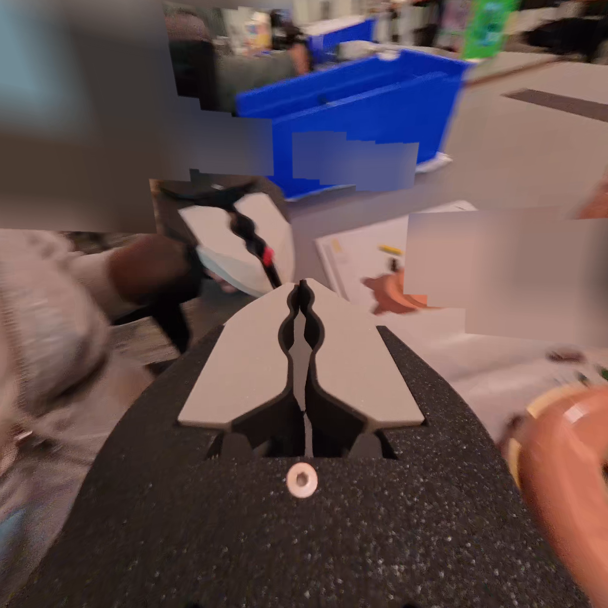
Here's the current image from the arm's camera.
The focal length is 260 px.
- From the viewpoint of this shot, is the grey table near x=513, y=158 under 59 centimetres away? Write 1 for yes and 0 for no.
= 1
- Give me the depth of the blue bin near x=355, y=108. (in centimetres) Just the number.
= 29.7
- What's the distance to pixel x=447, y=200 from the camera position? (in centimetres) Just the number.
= 30.2
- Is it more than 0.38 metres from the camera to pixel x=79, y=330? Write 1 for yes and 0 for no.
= 0
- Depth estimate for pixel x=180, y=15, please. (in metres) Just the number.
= 0.140
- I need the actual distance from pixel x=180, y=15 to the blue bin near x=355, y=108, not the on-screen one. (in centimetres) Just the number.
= 21.4
